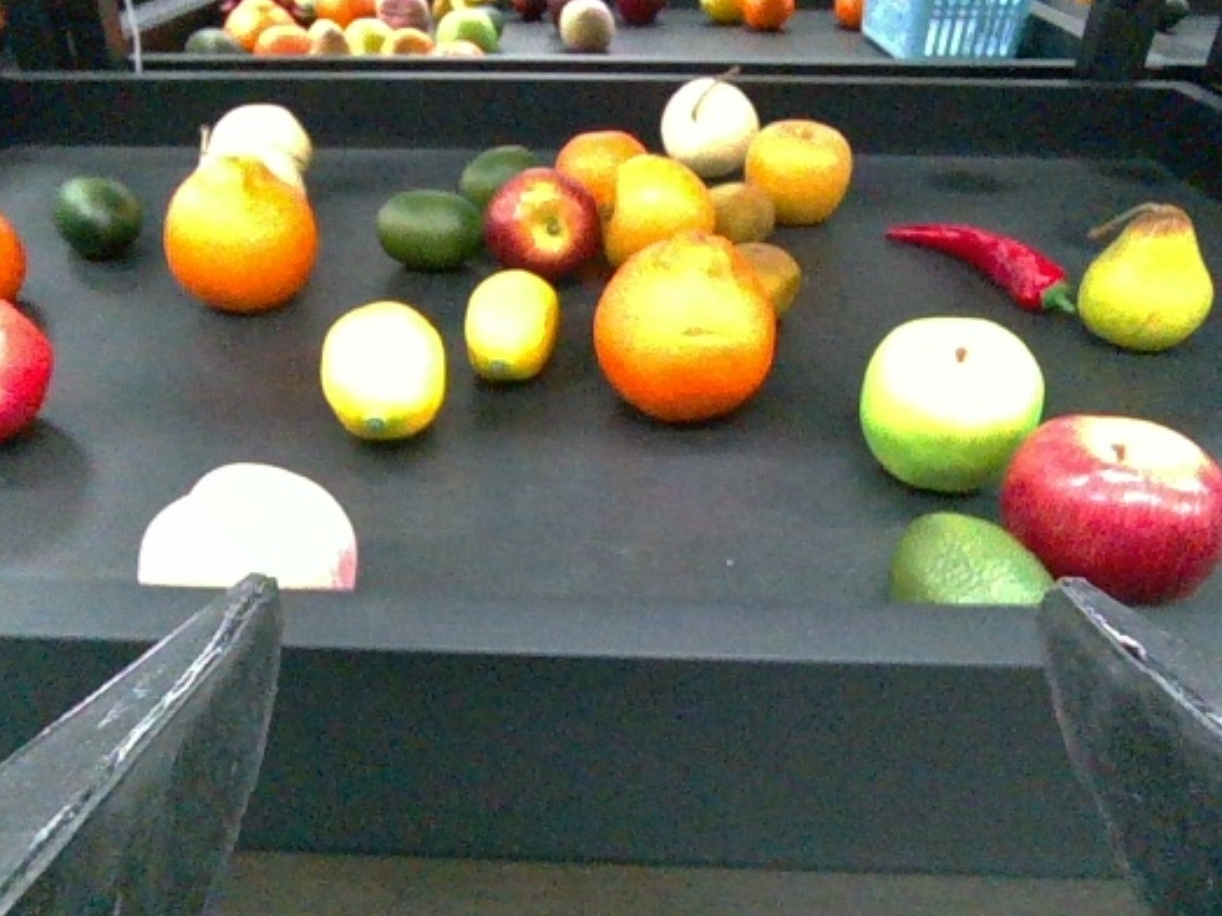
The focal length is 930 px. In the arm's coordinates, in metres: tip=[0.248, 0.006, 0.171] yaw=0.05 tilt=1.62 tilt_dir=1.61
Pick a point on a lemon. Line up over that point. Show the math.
Lemon: at (384, 365)
Going straight down, the gripper lands: below the picture
Gap right in the picture ≈ -0.109 m
Gap up in the picture ≈ 0.353 m
Picture right, in the arm's axes = (cos(yaw), sin(yaw)) = (cos(0.05), sin(0.05)) = (0.999, 0.050)
Picture up, in the arm's axes = (-sin(yaw), cos(yaw)) = (-0.050, 0.999)
Move = gap right * picture right + gap up * picture up = -0.109 * (0.999, 0.050) + 0.353 * (-0.050, 0.999) = (-0.127, 0.347) m
Goal = tip + move = (0.248, 0.006) + (-0.127, 0.347) = (0.121, 0.353) m
Length of the move = sqrt((-0.127)^2 + 0.347^2) = 0.370 m
Lined up to begin with (within 0.02 m)? 0.370 >= 0.02, so no
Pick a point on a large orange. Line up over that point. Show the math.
Large orange: at (688, 323)
Going straight down, the gripper lands: below the picture
Gap right in the picture ≈ 0.046 m
Gap up in the picture ≈ 0.366 m
Picture right, in the arm's axes = (cos(yaw), sin(yaw)) = (cos(0.05), sin(0.05)) = (0.999, 0.050)
Picture up, in the arm's axes = (-sin(yaw), cos(yaw)) = (-0.050, 0.999)
Move = gap right * picture right + gap up * picture up = 0.046 * (0.999, 0.050) + 0.366 * (-0.050, 0.999) = (0.028, 0.368) m
Goal = tip + move = (0.248, 0.006) + (0.028, 0.368) = (0.276, 0.374) m
Length of the move = sqrt(0.028^2 + 0.368^2) = 0.369 m
Lined up to begin with (within 0.02 m)? 0.369 >= 0.02, so no
